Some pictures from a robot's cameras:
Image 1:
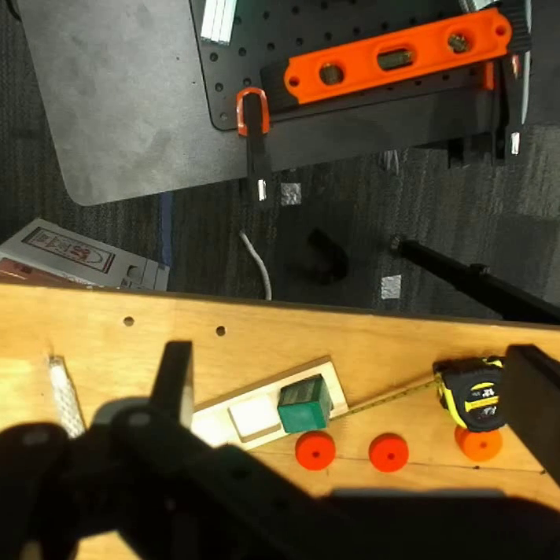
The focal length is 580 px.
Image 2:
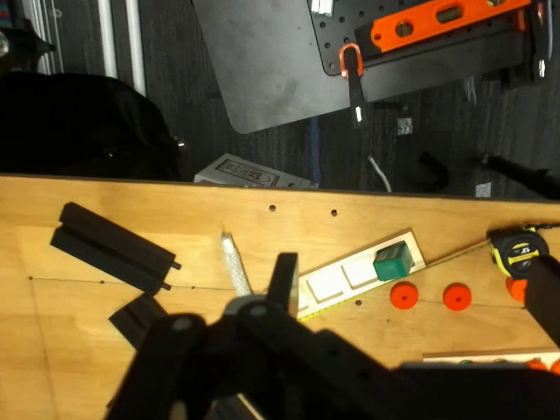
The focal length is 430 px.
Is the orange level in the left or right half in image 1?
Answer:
Right.
